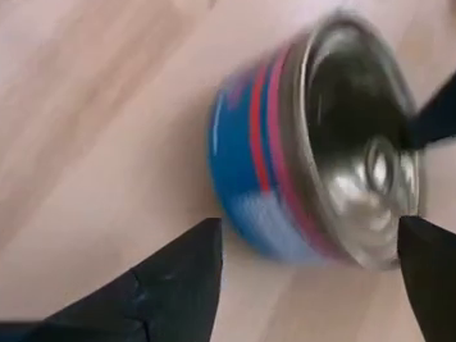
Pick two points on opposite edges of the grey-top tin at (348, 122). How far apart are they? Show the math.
True span ≈ 8.6 cm
Opposite edges: (335, 15), (366, 266)
Apparent span = sqrt((366 - 335)^2 + (266 - 15)^2) = 253 px
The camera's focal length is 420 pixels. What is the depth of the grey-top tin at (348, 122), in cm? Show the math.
Distance from the camera = focal length * true span / apparent span = 420 * 8.6 / 253 = 14.3 cm
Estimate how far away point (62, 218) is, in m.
0.132
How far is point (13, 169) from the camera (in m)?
0.126
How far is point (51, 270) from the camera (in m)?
0.129
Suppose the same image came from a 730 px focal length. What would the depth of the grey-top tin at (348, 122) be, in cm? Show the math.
Distance from the camera = focal length * true span / apparent span = 730 * 8.6 / 253 = 24.8 cm
